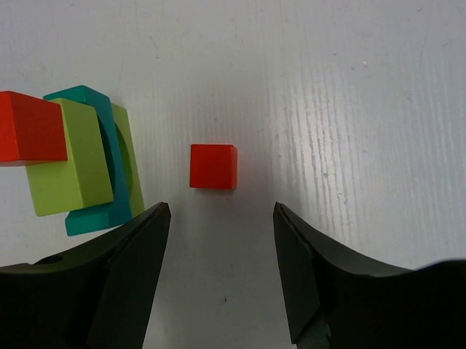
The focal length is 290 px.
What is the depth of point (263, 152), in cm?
18.1
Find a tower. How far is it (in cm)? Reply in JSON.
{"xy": [84, 163], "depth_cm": 13.0}
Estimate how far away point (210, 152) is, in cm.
16.2
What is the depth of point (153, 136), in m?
0.19
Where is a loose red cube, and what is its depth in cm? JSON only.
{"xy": [213, 166], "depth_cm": 16.2}
